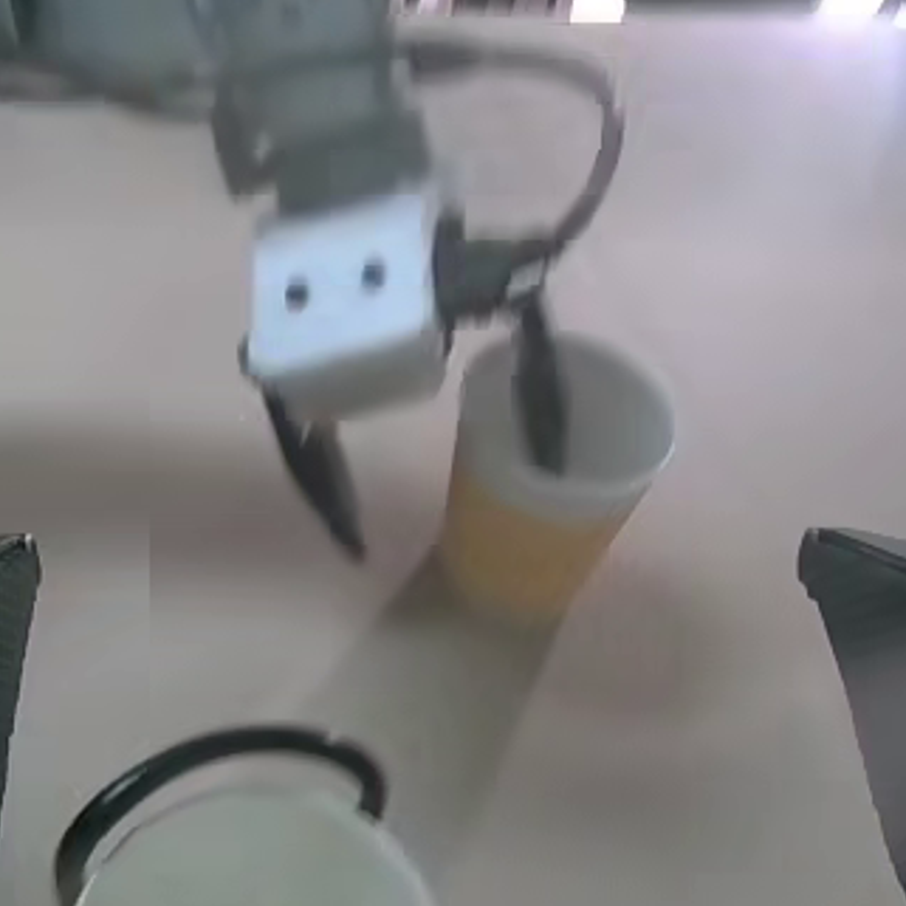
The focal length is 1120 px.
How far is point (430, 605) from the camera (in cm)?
40.3
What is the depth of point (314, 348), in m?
0.28
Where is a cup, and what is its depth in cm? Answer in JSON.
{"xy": [529, 534], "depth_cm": 36.0}
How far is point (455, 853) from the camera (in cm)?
34.3
